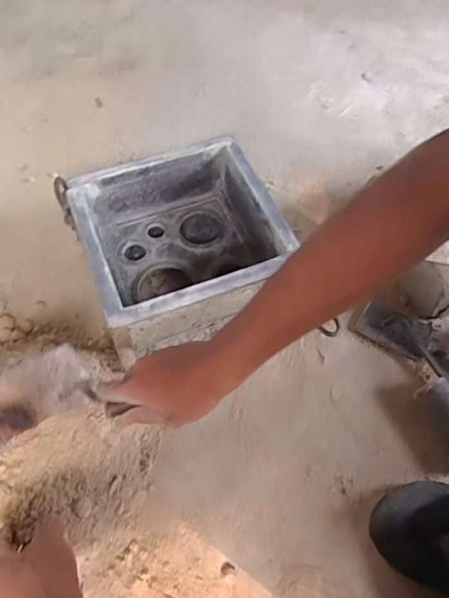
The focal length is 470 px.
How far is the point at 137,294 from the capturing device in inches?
24.98

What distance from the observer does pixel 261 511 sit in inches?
21.17

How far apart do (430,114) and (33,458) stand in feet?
2.806

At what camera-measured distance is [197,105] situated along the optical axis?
33.06 inches

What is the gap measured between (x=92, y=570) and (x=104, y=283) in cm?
30.8

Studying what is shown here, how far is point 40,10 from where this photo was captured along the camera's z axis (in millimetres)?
982

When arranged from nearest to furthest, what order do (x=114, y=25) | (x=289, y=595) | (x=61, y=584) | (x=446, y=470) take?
(x=61, y=584) < (x=289, y=595) < (x=446, y=470) < (x=114, y=25)

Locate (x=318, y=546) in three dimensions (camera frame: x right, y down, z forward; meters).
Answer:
(0.104, 0.274, 0.520)

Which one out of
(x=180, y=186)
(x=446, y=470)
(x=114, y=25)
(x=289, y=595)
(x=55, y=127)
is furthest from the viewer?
(x=114, y=25)

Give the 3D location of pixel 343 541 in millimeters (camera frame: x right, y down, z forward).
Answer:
(132, 270, 524)

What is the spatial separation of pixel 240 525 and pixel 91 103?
76.6 centimetres

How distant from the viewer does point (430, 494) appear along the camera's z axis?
0.523m

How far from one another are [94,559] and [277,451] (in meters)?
0.234

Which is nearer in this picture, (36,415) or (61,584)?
(61,584)

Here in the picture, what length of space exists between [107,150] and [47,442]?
52.1cm

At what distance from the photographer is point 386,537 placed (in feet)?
1.673

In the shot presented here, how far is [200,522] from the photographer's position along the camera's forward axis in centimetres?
53.4

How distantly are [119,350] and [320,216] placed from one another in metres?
0.371

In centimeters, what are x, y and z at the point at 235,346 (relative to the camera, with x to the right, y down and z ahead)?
(0.9, 4.1, 41.1)

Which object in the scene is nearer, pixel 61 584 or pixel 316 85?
pixel 61 584

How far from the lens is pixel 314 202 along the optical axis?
0.752 metres

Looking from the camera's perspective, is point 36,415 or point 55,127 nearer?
point 36,415

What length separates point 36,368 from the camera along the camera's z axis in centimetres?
48.7
